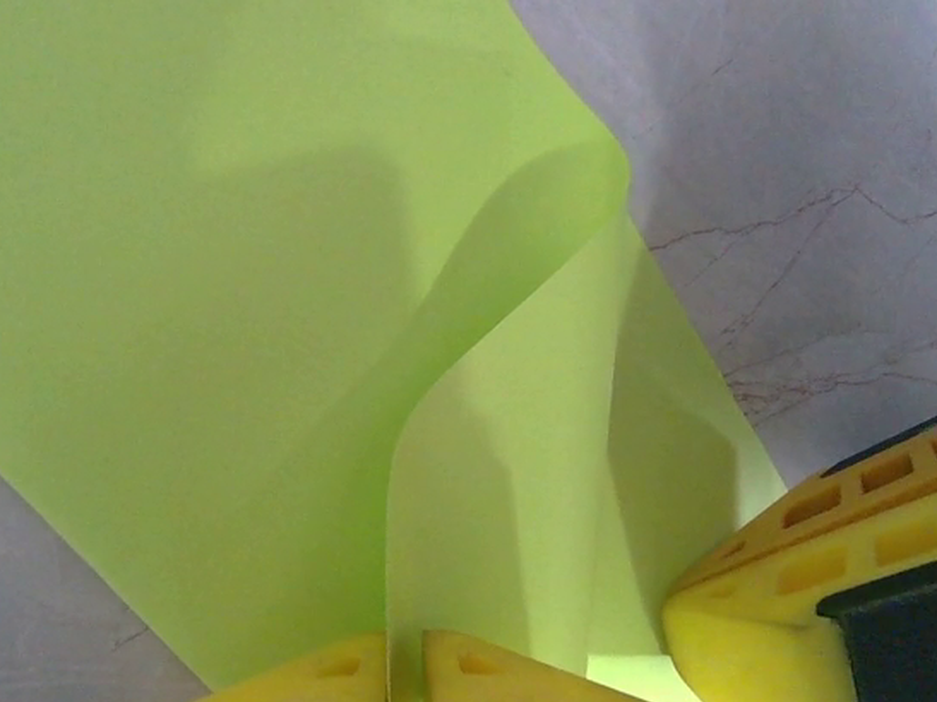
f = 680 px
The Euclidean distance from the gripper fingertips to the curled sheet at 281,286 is six centimetres.
